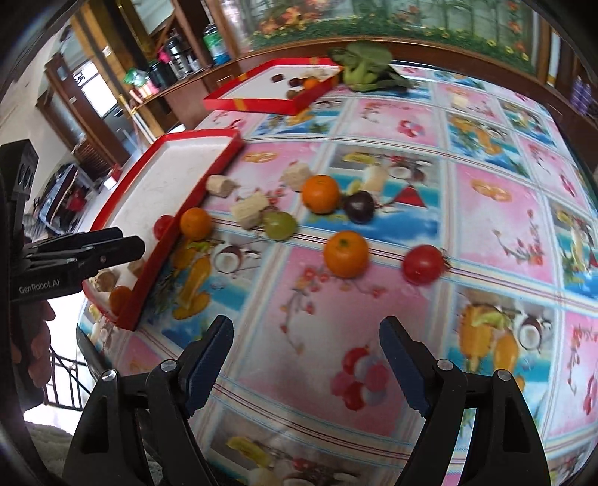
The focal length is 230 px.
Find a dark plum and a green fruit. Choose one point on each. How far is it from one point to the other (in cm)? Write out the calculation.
Dark plum: pixel (360, 206), depth ≈ 18.4 cm
Green fruit: pixel (279, 224), depth ≈ 19.2 cm
Difference in the image plane ≈ 6.9 cm
Depth difference = 19.2 − 18.4 = 0.8 cm
Straight-line distance = √(difference in the image plane² + depth difference²) = √(6.9² + 0.8²) = 6.9 cm
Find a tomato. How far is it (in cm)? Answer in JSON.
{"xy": [423, 264], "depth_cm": 14.4}
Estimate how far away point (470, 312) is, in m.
0.14
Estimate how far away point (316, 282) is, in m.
0.18
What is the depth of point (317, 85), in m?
0.31
